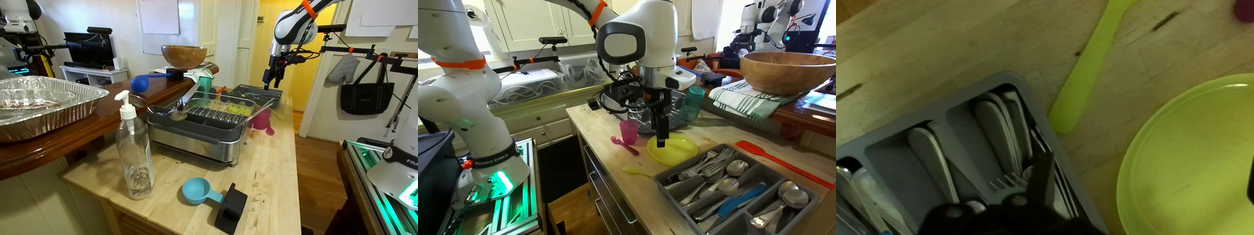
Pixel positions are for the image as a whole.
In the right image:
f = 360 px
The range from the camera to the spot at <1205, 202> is 11.9 inches.
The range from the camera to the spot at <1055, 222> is 3.8 inches.
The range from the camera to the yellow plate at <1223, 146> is 11.2 inches.
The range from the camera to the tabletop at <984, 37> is 10.5 inches.
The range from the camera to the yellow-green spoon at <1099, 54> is 10.4 inches.
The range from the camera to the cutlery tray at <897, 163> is 10.9 inches.
